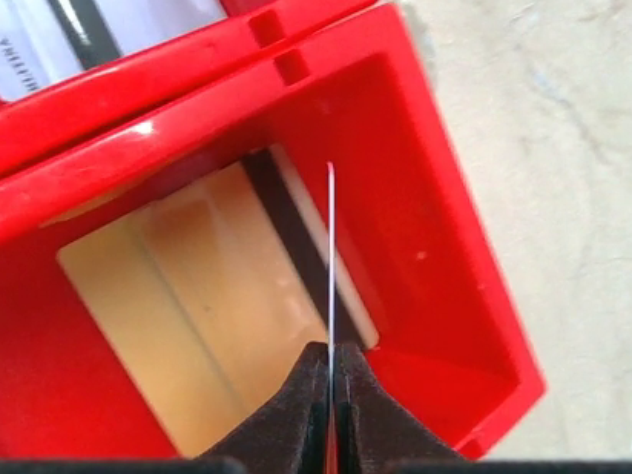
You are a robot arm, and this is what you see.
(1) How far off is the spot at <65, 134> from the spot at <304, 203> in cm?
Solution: 10.8 centimetres
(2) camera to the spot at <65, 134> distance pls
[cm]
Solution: 11.9 centimetres
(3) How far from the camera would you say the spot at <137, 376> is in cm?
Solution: 19.2 centimetres
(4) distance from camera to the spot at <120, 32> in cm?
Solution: 18.6 centimetres
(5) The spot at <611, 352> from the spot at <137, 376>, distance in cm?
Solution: 23.7 centimetres
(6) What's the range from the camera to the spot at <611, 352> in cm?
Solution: 30.1 centimetres
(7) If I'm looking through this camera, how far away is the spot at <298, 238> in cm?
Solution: 21.5 centimetres
